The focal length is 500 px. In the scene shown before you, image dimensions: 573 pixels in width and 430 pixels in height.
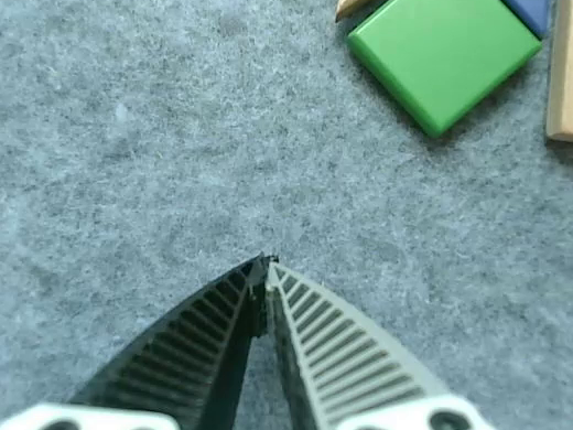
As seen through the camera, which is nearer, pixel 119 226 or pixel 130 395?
pixel 130 395

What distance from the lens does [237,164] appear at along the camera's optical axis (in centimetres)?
13.5

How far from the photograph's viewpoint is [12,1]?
0.14 metres

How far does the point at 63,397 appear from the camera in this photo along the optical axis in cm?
13.4

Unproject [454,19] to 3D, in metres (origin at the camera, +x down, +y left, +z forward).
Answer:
(-0.050, -0.043, 0.125)

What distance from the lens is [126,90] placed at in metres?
0.14

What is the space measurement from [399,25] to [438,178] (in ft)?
0.13

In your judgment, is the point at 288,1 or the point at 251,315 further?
the point at 288,1

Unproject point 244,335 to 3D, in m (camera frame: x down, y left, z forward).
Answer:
(0.026, 0.009, 0.110)

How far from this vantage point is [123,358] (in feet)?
0.30

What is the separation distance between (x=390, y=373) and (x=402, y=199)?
0.06 meters

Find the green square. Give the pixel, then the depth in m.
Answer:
(445,42), 0.125 m

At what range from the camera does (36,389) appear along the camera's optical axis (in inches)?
5.34

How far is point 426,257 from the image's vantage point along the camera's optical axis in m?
0.13

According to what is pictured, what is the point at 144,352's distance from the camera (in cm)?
9.3

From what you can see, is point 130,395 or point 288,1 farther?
point 288,1

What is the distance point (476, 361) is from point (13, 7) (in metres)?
0.16

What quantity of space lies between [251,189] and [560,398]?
96 millimetres
